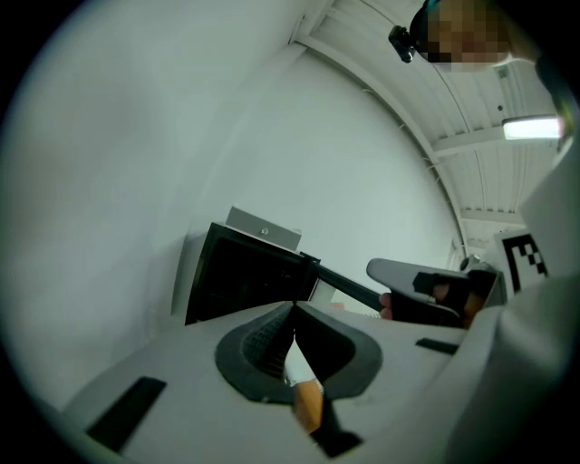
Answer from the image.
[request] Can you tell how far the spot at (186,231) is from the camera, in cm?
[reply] Somewhere near 59.0 centimetres.
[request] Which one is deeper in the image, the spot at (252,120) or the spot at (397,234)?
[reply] That's the spot at (397,234).
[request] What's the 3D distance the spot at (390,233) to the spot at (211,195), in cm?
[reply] Just about 139.6 centimetres.
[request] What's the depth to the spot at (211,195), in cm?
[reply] Somewhere near 64.5 centimetres.
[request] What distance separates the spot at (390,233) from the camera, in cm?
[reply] Maybe 108.0 centimetres.
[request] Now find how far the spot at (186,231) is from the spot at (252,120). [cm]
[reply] Best guess: 73.2 centimetres.
